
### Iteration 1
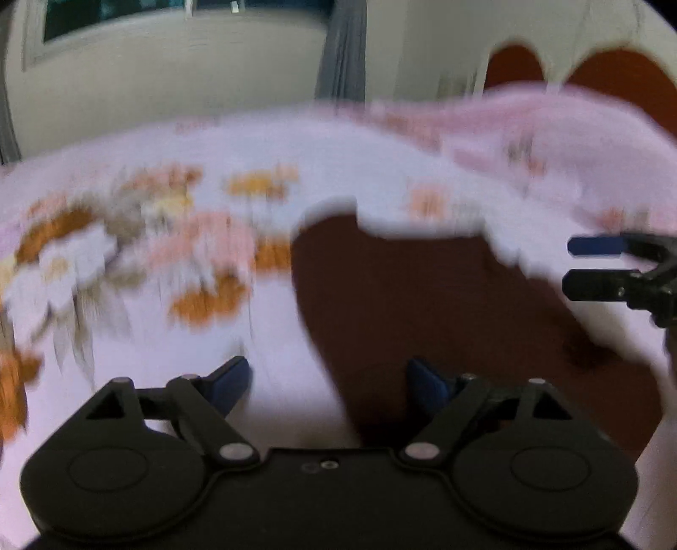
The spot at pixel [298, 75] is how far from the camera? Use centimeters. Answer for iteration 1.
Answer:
About 138.3 centimeters.

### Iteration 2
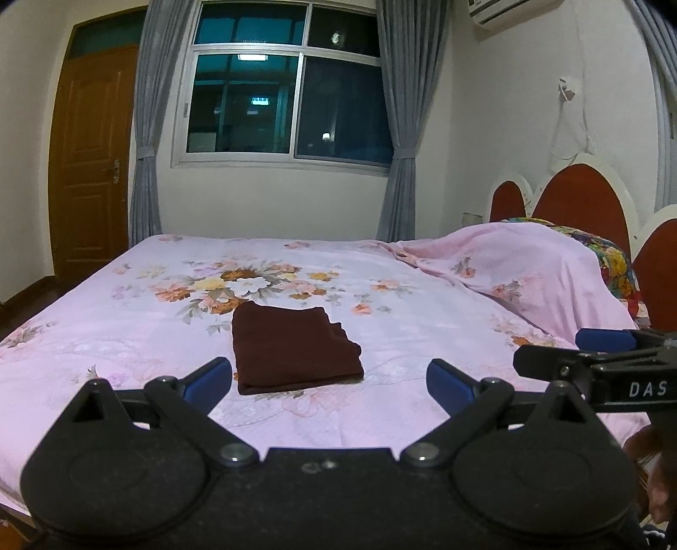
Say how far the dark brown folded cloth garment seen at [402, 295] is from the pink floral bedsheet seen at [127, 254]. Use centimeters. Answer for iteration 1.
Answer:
Looks like 22.5 centimeters.
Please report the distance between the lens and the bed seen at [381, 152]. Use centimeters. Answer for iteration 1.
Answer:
About 50.5 centimeters from the camera.
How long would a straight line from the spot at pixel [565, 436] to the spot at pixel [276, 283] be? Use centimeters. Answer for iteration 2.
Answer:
About 89.8 centimeters.
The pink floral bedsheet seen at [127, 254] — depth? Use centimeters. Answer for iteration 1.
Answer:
22.9 centimeters or so.
